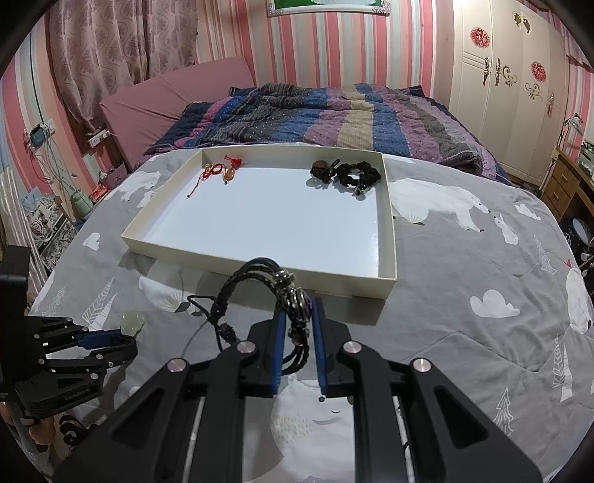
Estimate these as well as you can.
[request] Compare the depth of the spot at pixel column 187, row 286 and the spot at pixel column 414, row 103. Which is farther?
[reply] the spot at pixel column 414, row 103
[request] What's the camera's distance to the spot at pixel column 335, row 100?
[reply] roughly 51.5 in
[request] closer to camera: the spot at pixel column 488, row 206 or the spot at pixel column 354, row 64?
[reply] the spot at pixel column 488, row 206
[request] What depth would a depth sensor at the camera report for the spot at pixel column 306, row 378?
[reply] roughly 6.3 in
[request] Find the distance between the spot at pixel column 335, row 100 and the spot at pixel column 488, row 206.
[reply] roughly 54.0 in
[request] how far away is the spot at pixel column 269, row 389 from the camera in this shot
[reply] roughly 2.4 in
